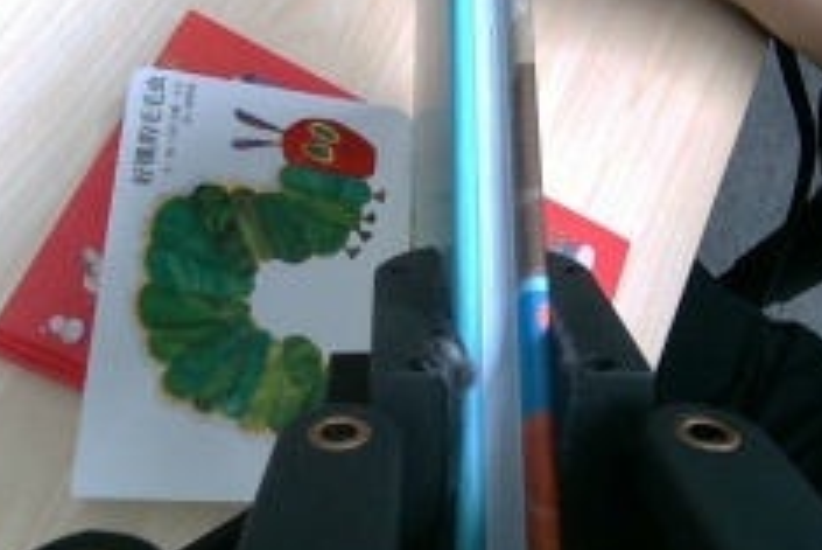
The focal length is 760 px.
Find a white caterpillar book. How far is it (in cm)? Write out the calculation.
Location: (246, 303)
Edge pixels: (210, 499), (282, 88)
Span in pixels = sqrt((282 - 210)^2 + (499 - 88)^2) = 417 px
Actual span: about 18.1 cm
Depth = focal length * actual span / span in pixels = 760 * 18.1 / 417 = 33.0 cm
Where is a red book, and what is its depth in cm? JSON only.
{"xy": [82, 289], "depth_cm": 31.0}
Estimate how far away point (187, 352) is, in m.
0.303
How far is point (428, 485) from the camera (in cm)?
7.9
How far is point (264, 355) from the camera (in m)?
0.312
